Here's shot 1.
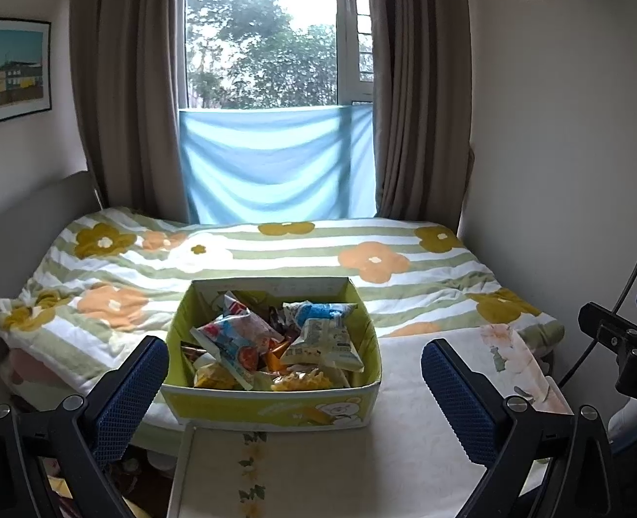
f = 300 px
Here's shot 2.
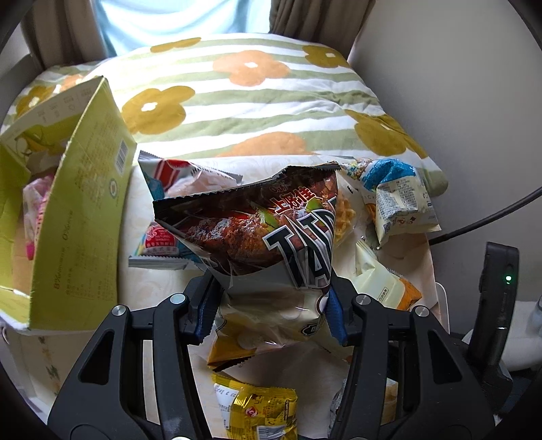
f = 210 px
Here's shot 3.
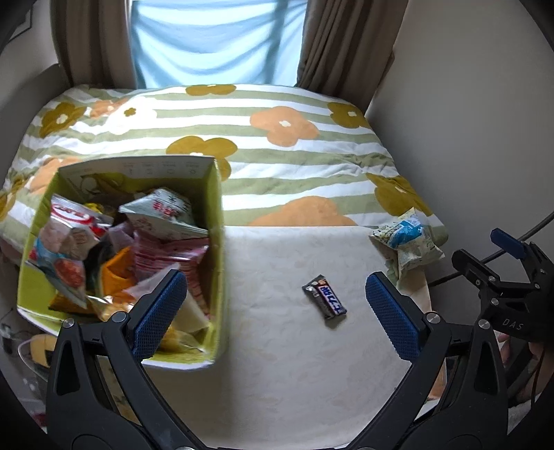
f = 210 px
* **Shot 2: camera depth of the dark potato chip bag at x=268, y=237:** 80mm
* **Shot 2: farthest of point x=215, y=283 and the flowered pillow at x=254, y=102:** The flowered pillow at x=254, y=102
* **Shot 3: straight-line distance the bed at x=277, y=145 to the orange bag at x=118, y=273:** 700mm
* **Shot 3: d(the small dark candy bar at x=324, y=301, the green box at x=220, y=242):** 188mm
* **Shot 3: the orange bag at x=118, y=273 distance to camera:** 206mm
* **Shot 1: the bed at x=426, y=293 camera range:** 1049mm
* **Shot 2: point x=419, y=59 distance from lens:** 510mm
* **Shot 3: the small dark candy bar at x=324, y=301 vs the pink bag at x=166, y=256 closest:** The pink bag
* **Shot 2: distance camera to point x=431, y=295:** 191mm
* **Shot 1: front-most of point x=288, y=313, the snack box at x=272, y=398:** The snack box at x=272, y=398
